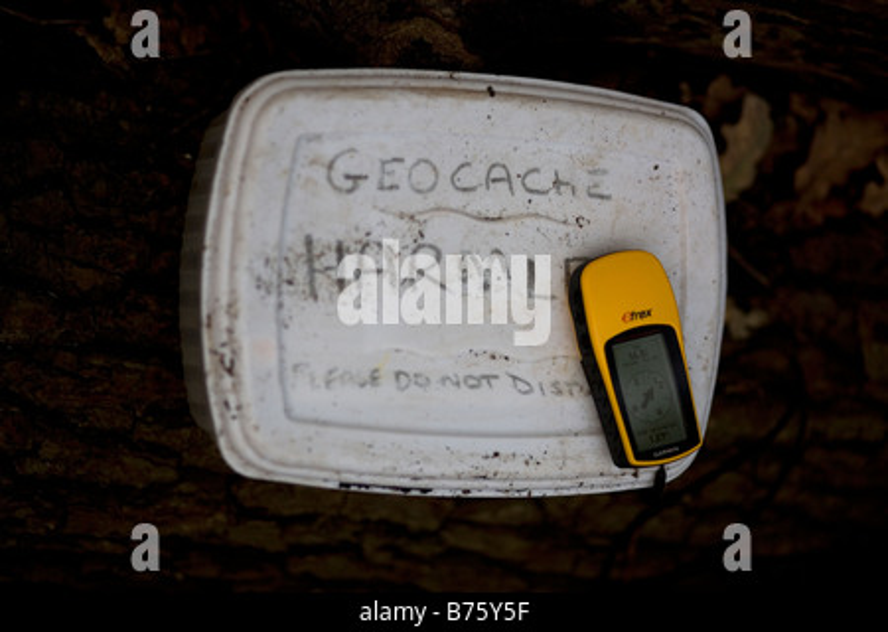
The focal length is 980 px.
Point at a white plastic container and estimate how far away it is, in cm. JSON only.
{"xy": [439, 208], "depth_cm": 49.8}
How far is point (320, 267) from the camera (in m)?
0.49
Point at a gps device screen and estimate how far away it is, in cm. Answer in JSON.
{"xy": [650, 390], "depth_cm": 50.6}
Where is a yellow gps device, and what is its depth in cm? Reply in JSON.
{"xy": [634, 358], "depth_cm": 50.2}
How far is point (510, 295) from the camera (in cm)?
50.3
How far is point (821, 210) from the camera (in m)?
0.66
